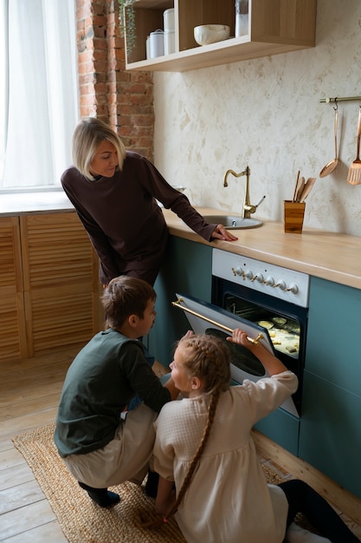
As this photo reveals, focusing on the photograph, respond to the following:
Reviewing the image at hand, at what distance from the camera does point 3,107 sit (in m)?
3.33

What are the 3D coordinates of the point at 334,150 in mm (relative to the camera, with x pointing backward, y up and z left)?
(-2217, 505, -645)

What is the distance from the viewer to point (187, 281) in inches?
96.0

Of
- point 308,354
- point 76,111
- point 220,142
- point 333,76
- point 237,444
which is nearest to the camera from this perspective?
point 237,444

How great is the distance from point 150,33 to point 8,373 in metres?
2.05

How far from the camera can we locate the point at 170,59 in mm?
2596

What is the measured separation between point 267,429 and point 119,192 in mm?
1154

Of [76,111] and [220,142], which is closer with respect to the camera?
[220,142]

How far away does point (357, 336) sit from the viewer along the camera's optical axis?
5.32ft

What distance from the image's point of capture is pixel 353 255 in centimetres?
185

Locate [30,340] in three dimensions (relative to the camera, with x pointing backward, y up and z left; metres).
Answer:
(-3.05, -0.40, 0.86)

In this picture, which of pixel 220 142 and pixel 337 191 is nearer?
pixel 337 191

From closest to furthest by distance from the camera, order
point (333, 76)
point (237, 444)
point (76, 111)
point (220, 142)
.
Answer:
1. point (237, 444)
2. point (333, 76)
3. point (220, 142)
4. point (76, 111)

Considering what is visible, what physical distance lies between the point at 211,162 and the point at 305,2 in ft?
3.31

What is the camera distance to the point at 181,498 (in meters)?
1.54

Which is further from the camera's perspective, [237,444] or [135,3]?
[135,3]

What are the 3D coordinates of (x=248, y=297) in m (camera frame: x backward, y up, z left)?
(-2.08, -0.10, -0.27)

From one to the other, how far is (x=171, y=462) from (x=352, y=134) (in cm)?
143

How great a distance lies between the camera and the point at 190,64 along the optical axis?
280cm

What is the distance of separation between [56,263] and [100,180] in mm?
922

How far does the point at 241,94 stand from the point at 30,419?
187cm

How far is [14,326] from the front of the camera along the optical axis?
117 inches

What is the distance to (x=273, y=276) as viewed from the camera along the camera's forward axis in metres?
1.90
